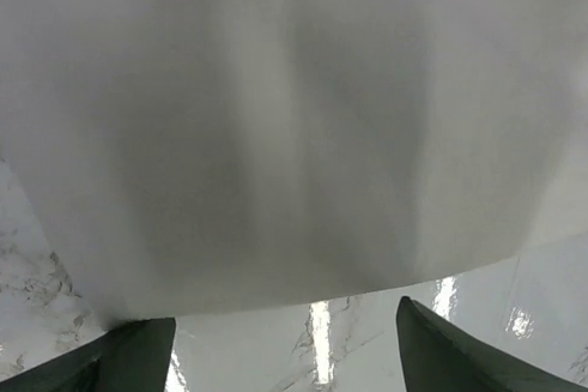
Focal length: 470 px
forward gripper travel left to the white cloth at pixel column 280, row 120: 23 millimeters
